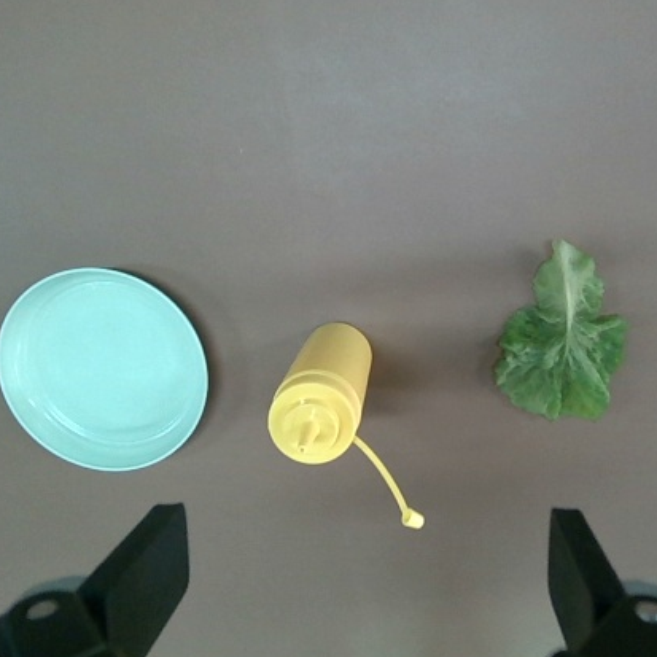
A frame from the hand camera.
- the leaf left/right of gripper: right
- the bottle left/right of gripper: left
